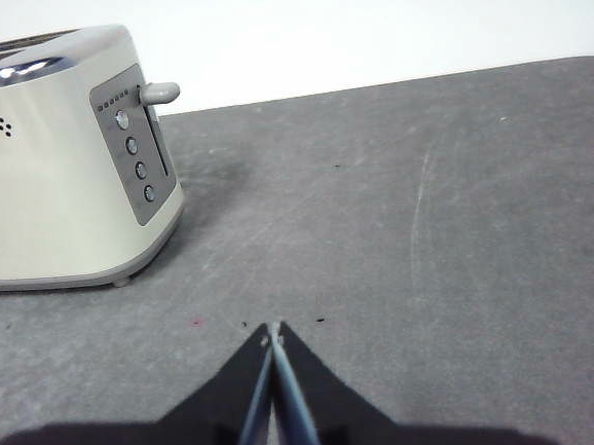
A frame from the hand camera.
For a student exercise: find the displacement, in the gripper frame, from the fingertips to the button. In inches, please. Just the number. Use signs: + is right and up and forward. (-4.4, +1.3, +9.9)
From the wrist camera, does the toaster show up left or right of the gripper? left
Along the gripper's forward direction, how far do the fingertips have left to the toaster? In inches, please. Just the number. 8.2
